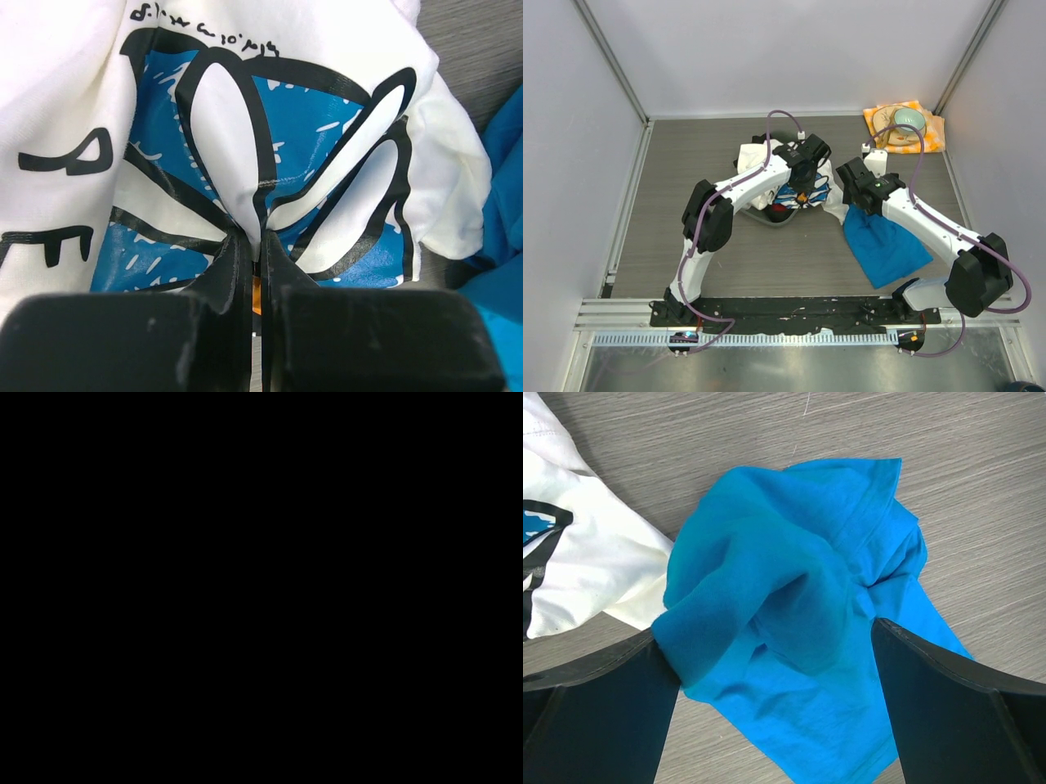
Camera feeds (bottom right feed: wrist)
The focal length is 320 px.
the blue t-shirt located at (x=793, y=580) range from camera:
6 inches
